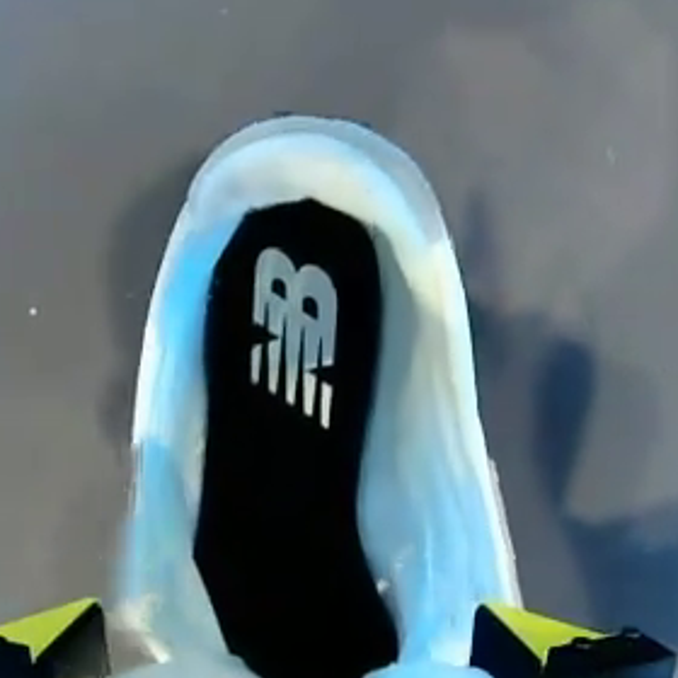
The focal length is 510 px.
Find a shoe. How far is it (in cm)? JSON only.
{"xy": [282, 269], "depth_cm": 16.3}
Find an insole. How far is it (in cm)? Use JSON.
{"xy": [291, 325], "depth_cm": 16.8}
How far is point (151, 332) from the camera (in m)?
0.131
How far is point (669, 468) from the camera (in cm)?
21.3
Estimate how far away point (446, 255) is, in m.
0.113
